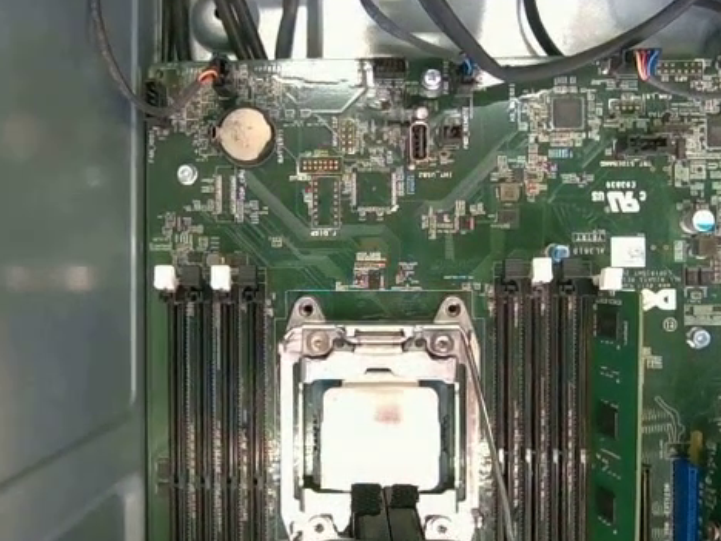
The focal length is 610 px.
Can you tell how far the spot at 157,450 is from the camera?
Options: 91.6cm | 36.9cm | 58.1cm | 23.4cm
23.4cm

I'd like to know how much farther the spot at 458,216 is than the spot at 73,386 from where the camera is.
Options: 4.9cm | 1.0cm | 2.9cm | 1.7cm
4.9cm

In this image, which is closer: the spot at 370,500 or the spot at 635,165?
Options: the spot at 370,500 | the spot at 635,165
the spot at 370,500

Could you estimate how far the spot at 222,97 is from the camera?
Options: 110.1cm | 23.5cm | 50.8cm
23.5cm

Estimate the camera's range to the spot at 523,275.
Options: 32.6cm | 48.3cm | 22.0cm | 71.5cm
22.0cm

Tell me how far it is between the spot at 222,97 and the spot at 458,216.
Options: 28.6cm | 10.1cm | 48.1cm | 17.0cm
10.1cm

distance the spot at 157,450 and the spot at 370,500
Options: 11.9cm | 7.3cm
11.9cm

